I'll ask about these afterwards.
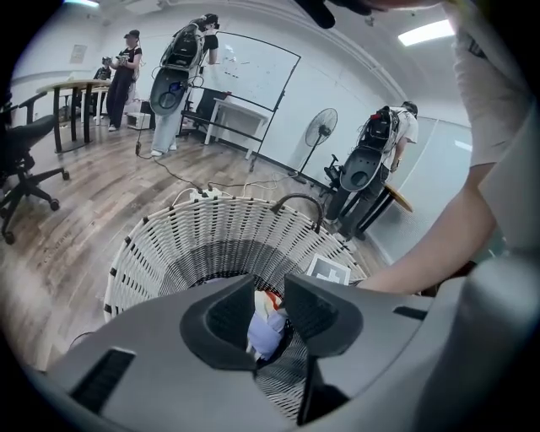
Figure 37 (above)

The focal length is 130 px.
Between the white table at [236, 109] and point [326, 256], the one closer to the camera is point [326, 256].
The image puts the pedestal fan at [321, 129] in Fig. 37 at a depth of 1.92 m.
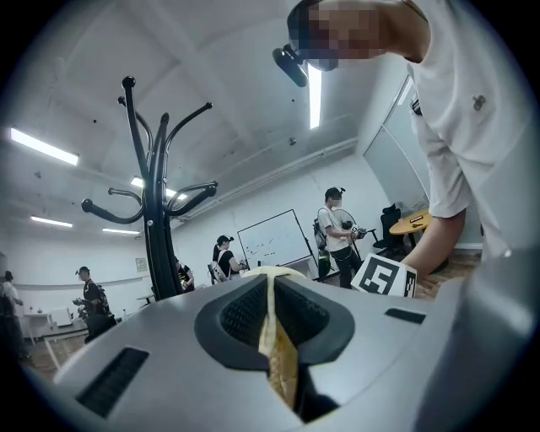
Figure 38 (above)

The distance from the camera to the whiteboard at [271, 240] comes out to 2.35 m.
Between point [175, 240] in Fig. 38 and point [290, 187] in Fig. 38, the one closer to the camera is point [290, 187] in Fig. 38.
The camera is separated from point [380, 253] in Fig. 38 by 2.35 m.
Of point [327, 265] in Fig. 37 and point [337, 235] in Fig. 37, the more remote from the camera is point [337, 235] in Fig. 37.
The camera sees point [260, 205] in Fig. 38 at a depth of 3.44 m.
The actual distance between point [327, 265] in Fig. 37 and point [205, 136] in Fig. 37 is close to 2.87 m.
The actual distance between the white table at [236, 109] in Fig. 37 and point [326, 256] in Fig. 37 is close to 2.22 m.
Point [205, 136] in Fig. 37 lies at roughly 2.16 m from the camera.
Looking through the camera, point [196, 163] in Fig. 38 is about 2.86 m away.
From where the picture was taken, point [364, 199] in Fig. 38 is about 2.68 m away.
